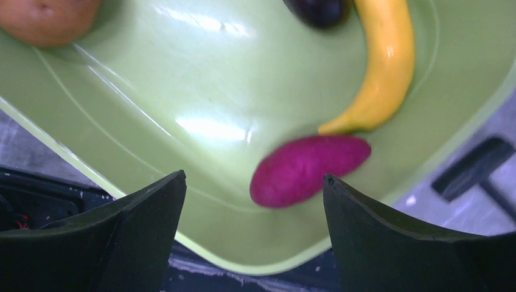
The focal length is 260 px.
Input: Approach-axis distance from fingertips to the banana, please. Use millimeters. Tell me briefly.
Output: 110 mm more.
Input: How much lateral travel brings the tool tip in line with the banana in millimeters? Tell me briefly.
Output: About 92 mm to the right.
